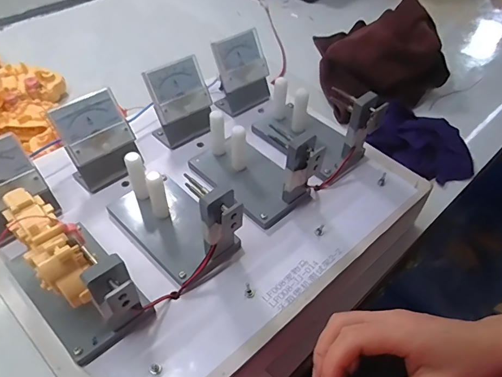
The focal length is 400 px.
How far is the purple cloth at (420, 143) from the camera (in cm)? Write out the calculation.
Edge pixels: (381, 117), (474, 173)
Real span: about 15.8 cm
Span in the image = sqrt((474 - 381)^2 + (173 - 117)^2) = 109 px
Distance = focal length * real span / span in the image = 400 * 15.8 / 109 = 58.0 cm
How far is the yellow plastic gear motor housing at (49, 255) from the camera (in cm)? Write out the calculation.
Edge pixels: (17, 188), (84, 304)
Real span: about 9.7 cm
Span in the image = sqrt((84 - 17)^2 + (304 - 188)^2) = 134 px
Distance = focal length * real span / span in the image = 400 * 9.7 / 134 = 29.0 cm
